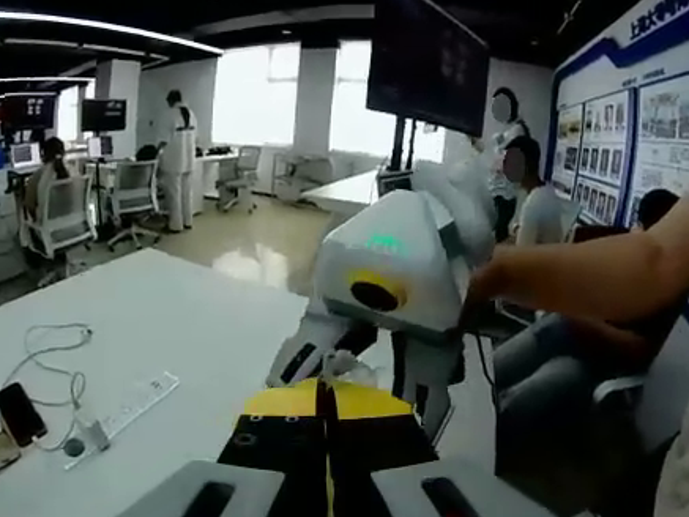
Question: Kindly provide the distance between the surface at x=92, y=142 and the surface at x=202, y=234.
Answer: 1.69m.

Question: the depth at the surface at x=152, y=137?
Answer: 5.65m.

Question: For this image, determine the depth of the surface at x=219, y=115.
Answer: 5.22m.

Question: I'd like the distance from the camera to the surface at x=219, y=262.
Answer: 2.94m.

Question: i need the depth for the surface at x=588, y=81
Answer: 2.39m.

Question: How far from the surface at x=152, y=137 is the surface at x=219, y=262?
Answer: 4.57m.

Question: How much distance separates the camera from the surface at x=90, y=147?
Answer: 2.66m.

